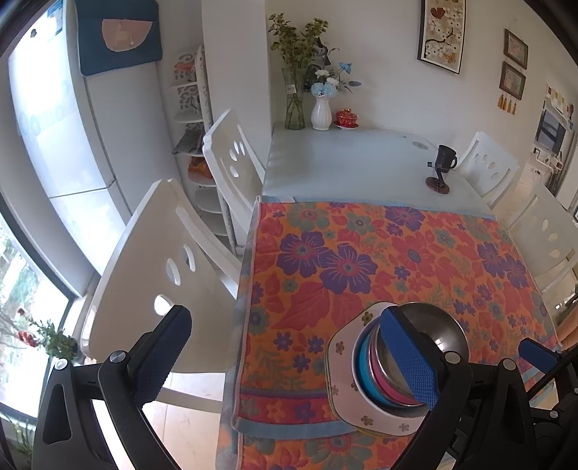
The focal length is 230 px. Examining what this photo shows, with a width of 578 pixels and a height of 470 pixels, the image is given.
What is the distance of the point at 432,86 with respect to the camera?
0.85 m

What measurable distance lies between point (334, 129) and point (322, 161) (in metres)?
0.35

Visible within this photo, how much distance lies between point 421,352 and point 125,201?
1.00 metres

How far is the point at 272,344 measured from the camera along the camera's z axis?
0.32 meters

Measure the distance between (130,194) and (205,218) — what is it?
0.62 meters

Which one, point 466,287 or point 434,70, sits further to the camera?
point 434,70

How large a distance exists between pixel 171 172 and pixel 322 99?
83.9cm

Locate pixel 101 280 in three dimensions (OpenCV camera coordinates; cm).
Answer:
(-22.5, 5.3, 21.0)

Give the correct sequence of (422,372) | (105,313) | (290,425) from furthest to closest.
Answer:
(290,425)
(105,313)
(422,372)

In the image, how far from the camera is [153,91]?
2.637 feet

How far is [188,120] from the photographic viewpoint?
0.86 metres

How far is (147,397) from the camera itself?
2.33 inches

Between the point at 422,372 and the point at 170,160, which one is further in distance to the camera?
the point at 170,160

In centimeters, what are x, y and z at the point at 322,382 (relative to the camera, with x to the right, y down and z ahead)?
(4.8, 20.3, 27.5)

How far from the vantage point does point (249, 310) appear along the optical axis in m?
0.36

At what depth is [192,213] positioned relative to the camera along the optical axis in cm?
44.4

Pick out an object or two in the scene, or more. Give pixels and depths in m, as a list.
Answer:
- floral cloth (362,253): 0.444 m

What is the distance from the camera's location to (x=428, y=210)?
55.6 cm
